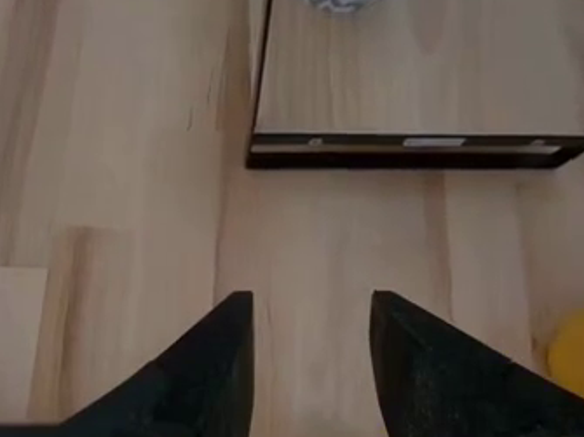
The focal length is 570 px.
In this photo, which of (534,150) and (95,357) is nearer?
(95,357)

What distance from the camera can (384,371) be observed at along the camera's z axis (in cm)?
9.5

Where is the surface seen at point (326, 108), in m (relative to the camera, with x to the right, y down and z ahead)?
(0.019, -0.060, 0.311)

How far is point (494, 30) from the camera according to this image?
343mm

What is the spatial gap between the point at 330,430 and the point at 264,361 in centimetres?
5.1

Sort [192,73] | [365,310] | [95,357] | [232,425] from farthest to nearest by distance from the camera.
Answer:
[192,73], [365,310], [95,357], [232,425]

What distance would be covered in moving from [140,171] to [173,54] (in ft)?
0.27

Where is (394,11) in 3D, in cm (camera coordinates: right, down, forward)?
(6.1, -12.3, 33.9)

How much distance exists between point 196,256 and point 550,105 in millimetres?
222

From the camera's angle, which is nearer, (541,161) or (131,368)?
(131,368)

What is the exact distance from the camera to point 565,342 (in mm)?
320

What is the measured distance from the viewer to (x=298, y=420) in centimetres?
30.3

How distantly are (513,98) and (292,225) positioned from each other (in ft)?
0.48

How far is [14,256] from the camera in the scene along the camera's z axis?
0.31 m

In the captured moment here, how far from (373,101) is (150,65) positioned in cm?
14.4

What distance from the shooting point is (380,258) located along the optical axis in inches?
13.28

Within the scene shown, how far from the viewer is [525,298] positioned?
34.2cm

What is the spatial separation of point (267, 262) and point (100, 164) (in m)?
0.12

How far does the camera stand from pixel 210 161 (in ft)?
1.12

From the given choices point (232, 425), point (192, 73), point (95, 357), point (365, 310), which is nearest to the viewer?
point (232, 425)

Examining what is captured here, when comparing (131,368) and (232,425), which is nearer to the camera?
(232,425)

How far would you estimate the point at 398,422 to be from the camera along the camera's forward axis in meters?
0.09

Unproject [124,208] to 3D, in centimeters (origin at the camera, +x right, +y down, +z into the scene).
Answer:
(-9.8, -0.6, 32.5)
